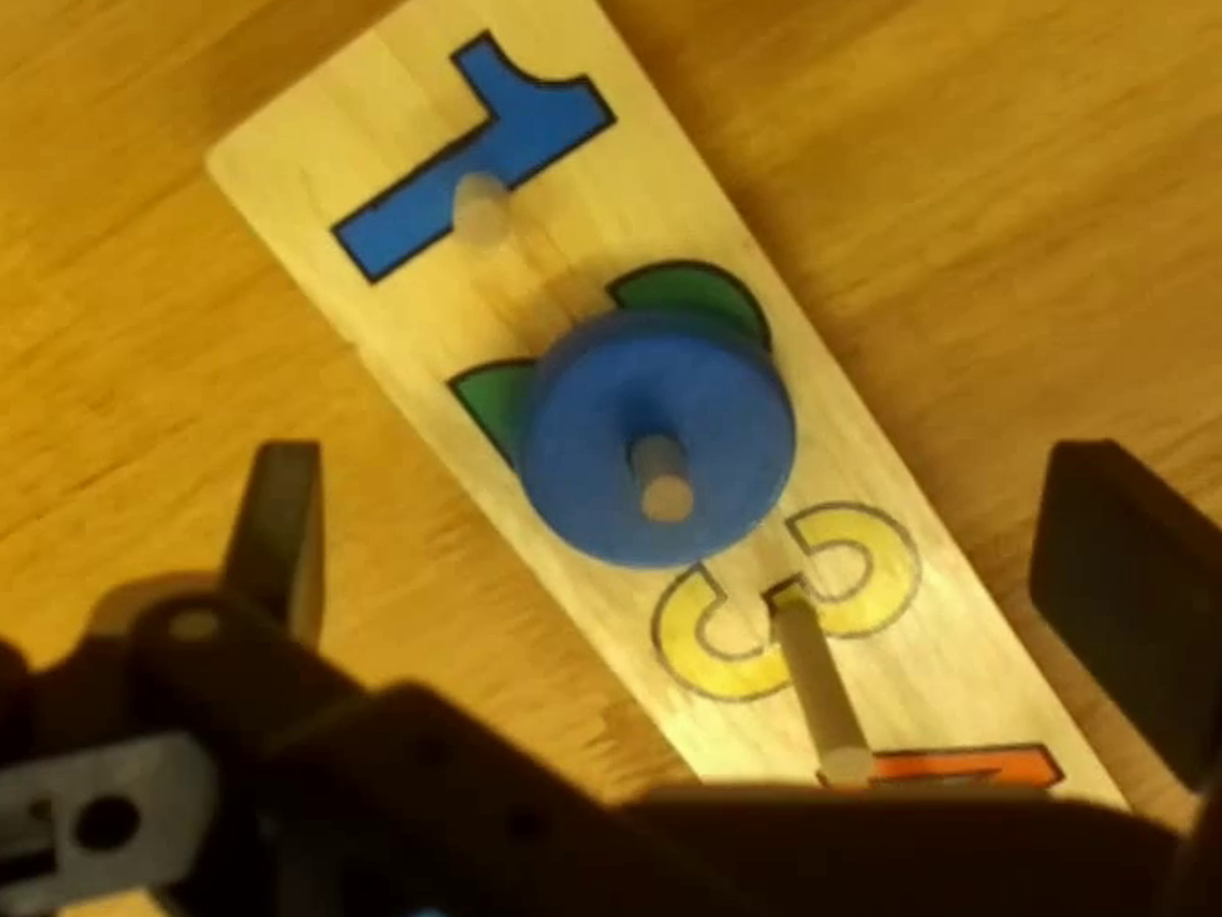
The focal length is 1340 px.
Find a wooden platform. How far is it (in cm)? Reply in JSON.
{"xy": [628, 198], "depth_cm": 17.7}
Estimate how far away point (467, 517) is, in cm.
20.8
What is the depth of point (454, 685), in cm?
22.1
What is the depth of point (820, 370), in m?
0.186
